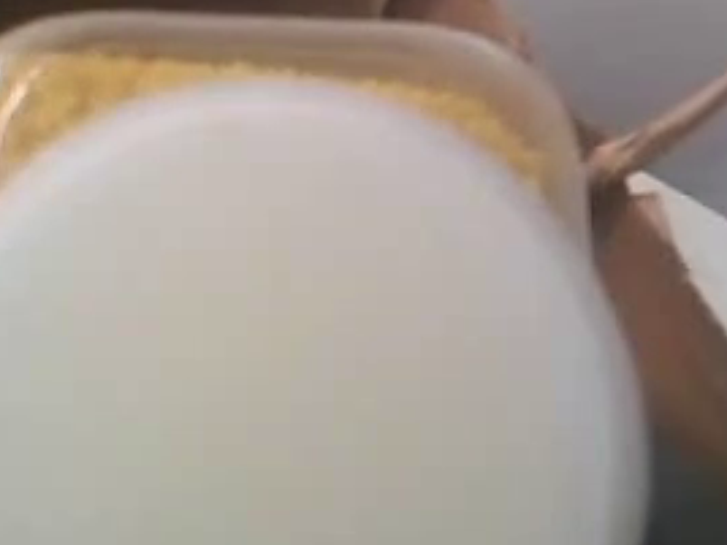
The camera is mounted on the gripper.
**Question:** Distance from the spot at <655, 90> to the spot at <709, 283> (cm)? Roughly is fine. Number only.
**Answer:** 13

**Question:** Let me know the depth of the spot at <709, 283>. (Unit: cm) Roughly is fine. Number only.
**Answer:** 52

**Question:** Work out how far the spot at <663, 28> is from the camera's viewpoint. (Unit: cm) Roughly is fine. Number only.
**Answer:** 59

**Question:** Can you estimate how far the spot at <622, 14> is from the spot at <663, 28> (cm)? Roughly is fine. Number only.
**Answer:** 2

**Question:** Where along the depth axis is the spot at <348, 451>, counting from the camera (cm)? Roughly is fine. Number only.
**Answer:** 7

